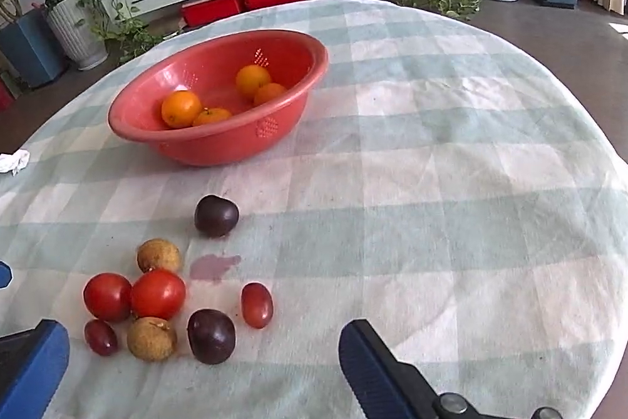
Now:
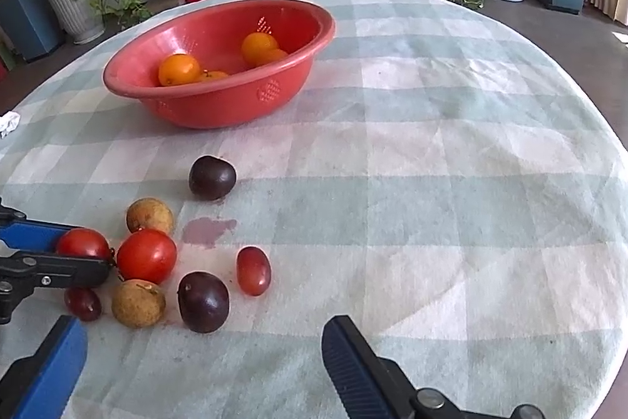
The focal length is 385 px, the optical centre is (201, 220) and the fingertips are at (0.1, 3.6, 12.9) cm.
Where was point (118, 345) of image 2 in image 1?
[134, 377]
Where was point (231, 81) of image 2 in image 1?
[231, 123]
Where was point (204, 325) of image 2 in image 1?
[213, 358]
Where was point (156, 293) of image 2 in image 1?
[168, 329]
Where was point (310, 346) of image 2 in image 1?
[311, 374]
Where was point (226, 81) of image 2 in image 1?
[226, 123]
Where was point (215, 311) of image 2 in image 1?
[222, 345]
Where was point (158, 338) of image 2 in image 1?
[170, 370]
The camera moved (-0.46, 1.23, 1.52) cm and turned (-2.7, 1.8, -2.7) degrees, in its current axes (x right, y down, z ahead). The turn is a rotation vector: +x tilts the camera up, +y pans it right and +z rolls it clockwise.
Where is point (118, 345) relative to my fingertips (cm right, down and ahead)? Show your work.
Match in image 1: (134, 377)
Lens distortion: small
Corrected for the turn = (134, 377) rotated by (2.7, -1.8, 2.7) degrees = (116, 354)
Disparity in y = 354 - 345 = 9 px, too small to triangulate
Estimated depth ≈ 19.9 cm
Right of the camera ≈ -4.5 cm
Down from the camera ≈ 6.8 cm
From the fingertips = (right, down, depth) - fingertips = (-4.5, 6.8, 19.9) - (0.1, 3.6, 12.9) = (-4.6, 3.2, 7.0) cm
Between the fingers? no
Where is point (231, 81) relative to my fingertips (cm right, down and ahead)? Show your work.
Match in image 1: (231, 123)
Lens distortion: too large to triangulate
Estimated depth ≈ 22.7 cm
Right of the camera ≈ 1.9 cm
Down from the camera ≈ -8.6 cm
From the fingertips = (right, down, depth) - fingertips = (1.9, -8.6, 22.7) - (0.1, 3.6, 12.9) = (1.8, -12.2, 9.8) cm
Between the fingers? no
